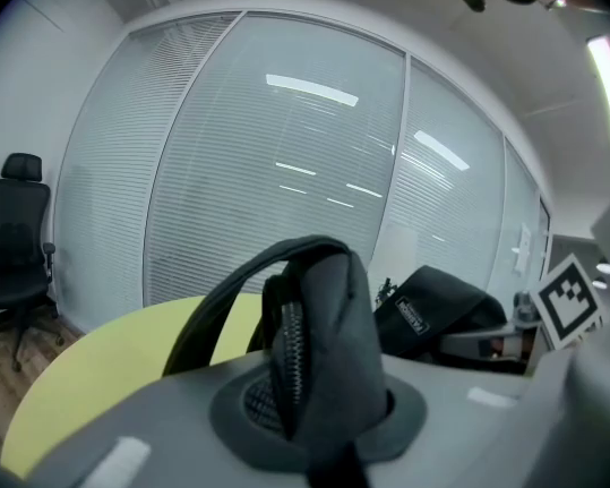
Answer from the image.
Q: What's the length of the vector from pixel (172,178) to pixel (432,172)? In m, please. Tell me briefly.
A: The Euclidean distance from pixel (172,178) to pixel (432,172) measures 1.309 meters.
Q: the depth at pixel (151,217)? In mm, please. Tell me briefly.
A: The range from the camera to pixel (151,217) is 633 millimeters.
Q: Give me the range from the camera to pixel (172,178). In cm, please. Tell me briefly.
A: The distance from the camera to pixel (172,178) is 63.9 centimeters.
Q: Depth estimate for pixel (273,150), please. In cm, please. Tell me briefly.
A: In camera coordinates, pixel (273,150) has a depth of 69.3 centimeters.
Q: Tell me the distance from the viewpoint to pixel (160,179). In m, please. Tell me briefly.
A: Seen from the camera, pixel (160,179) lies at a depth of 0.629 meters.
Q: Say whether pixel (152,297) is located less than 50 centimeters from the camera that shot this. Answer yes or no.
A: no
